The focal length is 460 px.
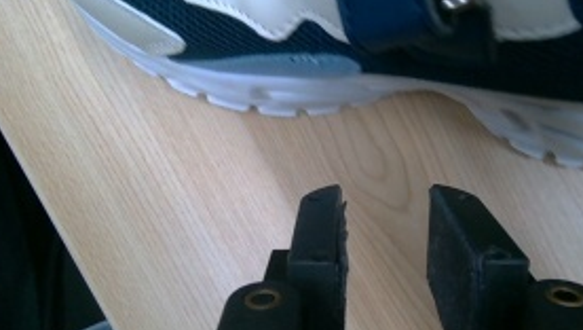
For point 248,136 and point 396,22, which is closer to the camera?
point 396,22

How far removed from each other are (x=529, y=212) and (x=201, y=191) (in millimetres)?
121

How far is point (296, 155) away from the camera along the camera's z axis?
0.171 m

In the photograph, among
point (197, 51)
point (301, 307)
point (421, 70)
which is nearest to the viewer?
point (301, 307)

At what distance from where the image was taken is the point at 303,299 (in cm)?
7.6

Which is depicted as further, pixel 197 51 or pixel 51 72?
pixel 51 72

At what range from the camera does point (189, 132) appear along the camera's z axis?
0.178 meters

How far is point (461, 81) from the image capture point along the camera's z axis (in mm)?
111

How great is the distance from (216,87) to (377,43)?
0.268 ft

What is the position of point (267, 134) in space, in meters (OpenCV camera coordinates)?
(-0.008, -0.011, 0.173)

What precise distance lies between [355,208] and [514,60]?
0.087 meters

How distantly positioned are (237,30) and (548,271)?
0.134m

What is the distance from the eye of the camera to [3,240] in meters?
0.240

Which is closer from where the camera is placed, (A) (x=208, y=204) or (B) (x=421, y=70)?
(B) (x=421, y=70)

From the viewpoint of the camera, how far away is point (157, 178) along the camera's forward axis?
0.586 feet

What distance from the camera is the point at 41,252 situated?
24.9 cm

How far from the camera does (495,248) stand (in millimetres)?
72

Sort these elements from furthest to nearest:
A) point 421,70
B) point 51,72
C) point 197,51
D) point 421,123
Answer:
point 51,72 → point 421,123 → point 197,51 → point 421,70

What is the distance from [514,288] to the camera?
6.9 cm

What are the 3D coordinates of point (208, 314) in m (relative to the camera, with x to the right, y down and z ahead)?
(-0.031, 0.056, 0.174)

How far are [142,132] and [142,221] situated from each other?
0.033 m

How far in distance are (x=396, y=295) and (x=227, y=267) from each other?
0.208 ft

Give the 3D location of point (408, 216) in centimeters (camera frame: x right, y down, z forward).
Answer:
(4.3, 1.9, 16.4)
